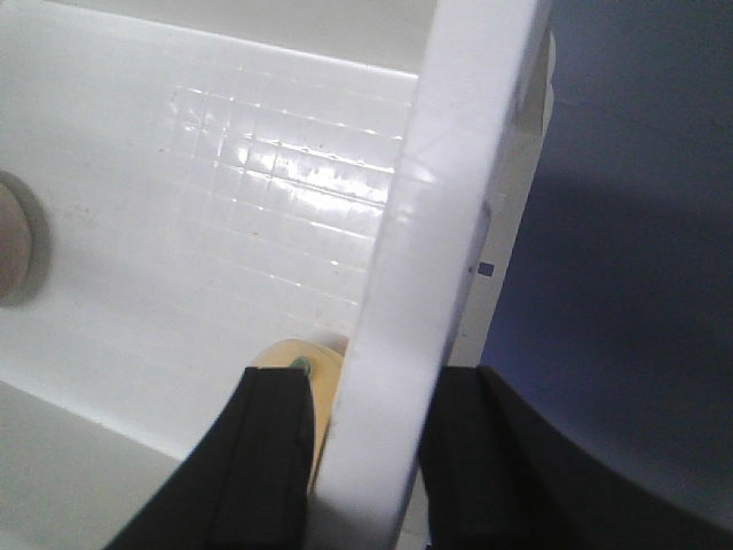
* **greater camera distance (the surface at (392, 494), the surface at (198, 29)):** the surface at (198, 29)
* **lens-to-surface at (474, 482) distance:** 0.08 m
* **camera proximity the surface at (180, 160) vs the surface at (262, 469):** the surface at (262, 469)
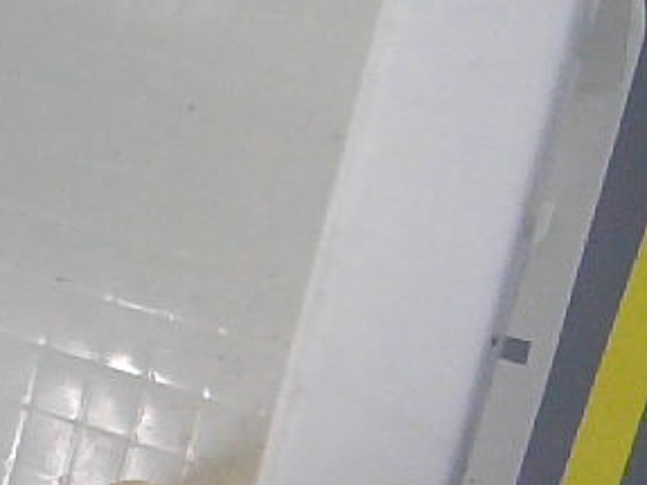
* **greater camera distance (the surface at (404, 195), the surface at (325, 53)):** the surface at (325, 53)
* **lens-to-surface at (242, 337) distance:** 0.33 m
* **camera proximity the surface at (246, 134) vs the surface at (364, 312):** the surface at (364, 312)
